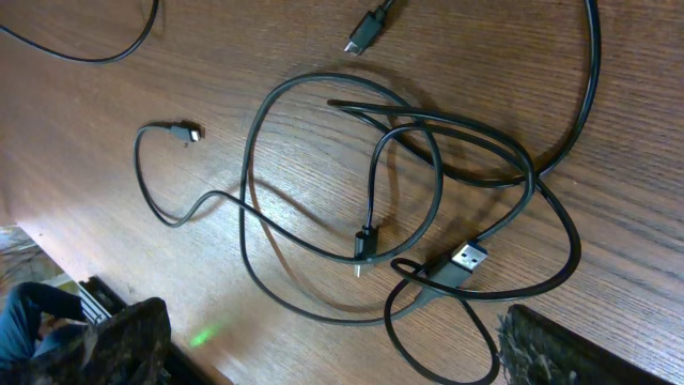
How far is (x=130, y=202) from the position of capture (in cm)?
37.4

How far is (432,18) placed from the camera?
0.16 meters

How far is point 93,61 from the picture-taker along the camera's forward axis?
1.095 ft

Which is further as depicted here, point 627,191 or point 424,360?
point 424,360

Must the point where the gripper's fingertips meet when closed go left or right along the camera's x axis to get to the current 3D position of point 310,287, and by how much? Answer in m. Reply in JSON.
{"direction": "left", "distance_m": 0.021}

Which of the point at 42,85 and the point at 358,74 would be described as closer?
the point at 358,74

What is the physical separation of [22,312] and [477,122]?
182.0 centimetres

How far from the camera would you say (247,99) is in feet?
0.77

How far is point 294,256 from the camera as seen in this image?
252 millimetres

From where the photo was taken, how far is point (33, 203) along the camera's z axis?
1.893 feet

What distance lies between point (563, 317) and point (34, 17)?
55.3 centimetres

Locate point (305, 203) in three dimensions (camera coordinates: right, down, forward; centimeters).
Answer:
(-2.3, 0.8, 23.2)

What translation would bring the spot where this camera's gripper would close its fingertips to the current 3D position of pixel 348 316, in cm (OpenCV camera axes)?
(0.7, 5.0, 14.4)

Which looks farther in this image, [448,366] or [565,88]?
[448,366]

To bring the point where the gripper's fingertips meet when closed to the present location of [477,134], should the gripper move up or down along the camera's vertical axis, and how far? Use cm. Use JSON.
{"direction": "up", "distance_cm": 6.2}

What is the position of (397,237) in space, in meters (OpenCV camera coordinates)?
(0.033, 0.026, 0.199)

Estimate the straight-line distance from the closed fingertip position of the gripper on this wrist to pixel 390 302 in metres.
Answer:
0.10

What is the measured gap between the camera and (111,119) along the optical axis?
0.35 meters

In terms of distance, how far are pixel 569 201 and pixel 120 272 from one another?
49.6 centimetres

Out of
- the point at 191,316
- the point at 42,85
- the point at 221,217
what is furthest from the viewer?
the point at 42,85

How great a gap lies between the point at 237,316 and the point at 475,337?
0.702 ft

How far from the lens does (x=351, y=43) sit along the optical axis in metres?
0.17

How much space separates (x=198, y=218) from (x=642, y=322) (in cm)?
30.4

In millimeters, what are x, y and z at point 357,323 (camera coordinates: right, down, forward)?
(12, 89, 233)

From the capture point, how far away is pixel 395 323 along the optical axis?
0.714 feet

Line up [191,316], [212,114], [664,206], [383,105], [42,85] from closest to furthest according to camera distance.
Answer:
[664,206] → [383,105] → [212,114] → [191,316] → [42,85]

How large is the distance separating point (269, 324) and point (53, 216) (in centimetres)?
46.5
